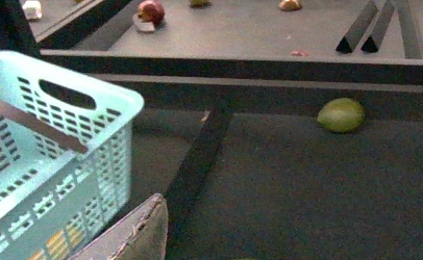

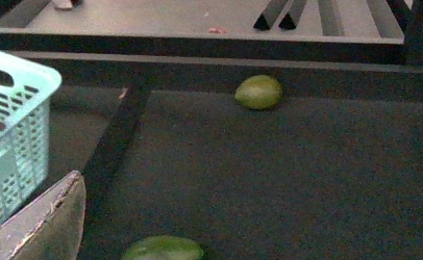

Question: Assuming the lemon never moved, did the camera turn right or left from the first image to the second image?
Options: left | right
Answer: right

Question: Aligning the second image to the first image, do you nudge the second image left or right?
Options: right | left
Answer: right

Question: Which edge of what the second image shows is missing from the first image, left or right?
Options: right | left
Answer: right

